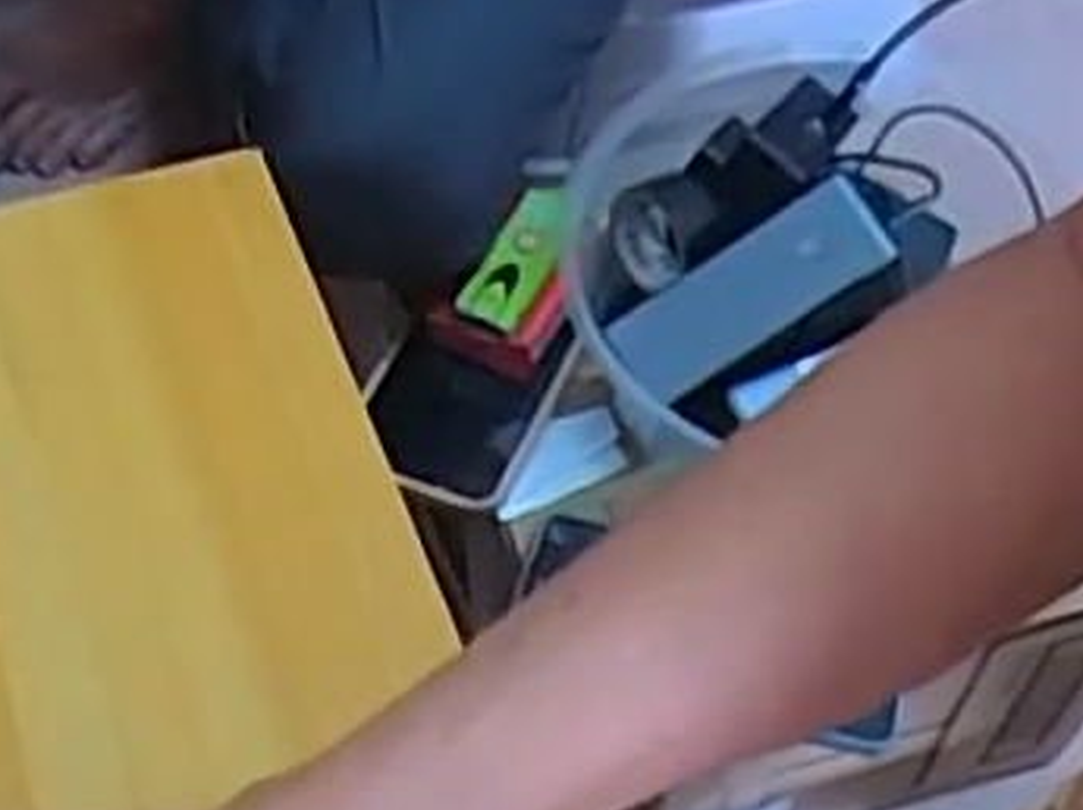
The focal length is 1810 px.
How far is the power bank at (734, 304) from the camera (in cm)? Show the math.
Edge pixels: (629, 374), (873, 210)
True size ≈ 12.5 cm
Size in pixels = √((873 - 629)² + (374 - 210)²) = 294 px
Depth = focal length × true size / size in pixels = 1810 × 12.5 / 294 = 77.0 cm
